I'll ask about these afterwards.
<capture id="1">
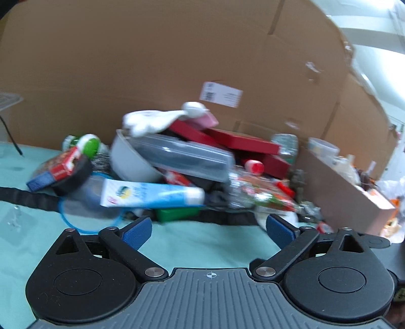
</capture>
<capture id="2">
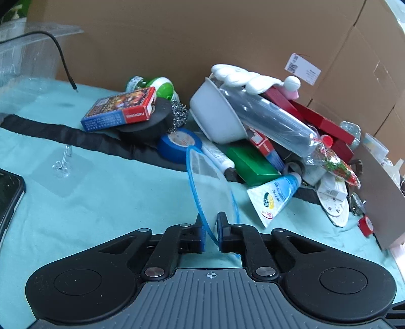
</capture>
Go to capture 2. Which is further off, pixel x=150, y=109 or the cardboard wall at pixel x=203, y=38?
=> cardboard wall at pixel x=203, y=38
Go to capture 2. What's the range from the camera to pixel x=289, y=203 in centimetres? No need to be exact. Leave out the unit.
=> 26
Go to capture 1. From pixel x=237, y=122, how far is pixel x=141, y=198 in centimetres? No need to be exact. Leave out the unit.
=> 28
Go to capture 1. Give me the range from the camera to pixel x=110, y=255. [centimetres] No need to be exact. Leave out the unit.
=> 8
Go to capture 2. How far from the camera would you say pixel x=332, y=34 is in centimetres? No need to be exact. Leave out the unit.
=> 25
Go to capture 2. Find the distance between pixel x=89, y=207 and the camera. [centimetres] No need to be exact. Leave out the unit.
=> 14
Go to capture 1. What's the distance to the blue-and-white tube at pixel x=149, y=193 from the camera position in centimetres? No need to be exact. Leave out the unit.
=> 25
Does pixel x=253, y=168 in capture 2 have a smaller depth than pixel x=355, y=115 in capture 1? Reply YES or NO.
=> YES
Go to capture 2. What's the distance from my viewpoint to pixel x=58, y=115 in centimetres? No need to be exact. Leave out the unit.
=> 20
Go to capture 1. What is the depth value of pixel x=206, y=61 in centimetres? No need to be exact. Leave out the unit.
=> 32
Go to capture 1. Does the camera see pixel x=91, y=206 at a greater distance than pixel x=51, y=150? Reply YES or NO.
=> NO
